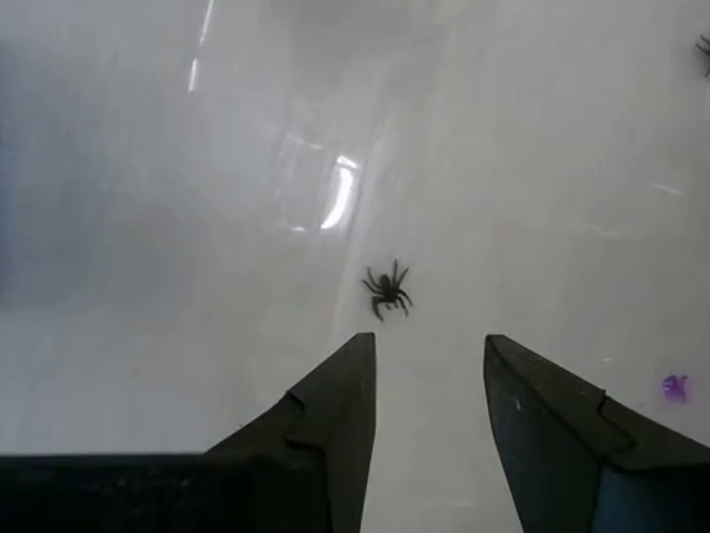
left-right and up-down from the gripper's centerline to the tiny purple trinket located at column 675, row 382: right 19.9 centimeters, down 14.0 centimeters
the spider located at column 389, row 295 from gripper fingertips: 16.5 centimeters
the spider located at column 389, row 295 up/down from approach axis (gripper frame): down 5.1 centimeters
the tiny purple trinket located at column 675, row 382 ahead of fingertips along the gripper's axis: 20.4 centimeters
